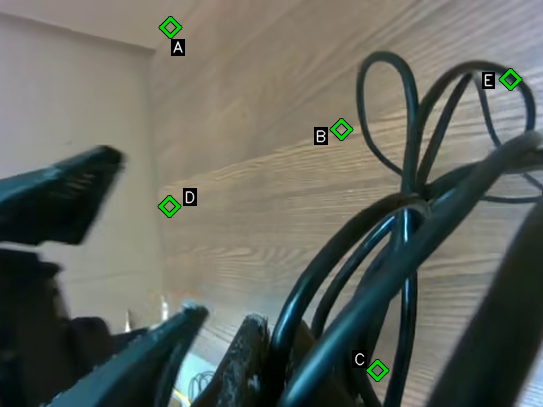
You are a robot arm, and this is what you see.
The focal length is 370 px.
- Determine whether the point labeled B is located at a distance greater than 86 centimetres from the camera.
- No
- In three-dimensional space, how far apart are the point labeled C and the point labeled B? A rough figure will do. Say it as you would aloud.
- Thirty-two centimetres
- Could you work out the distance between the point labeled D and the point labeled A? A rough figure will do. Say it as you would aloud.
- Forty-five centimetres
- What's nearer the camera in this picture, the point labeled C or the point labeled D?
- The point labeled C
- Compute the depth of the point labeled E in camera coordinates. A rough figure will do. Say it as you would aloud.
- Thirty-three centimetres
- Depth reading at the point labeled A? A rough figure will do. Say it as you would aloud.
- Ninety-three centimetres
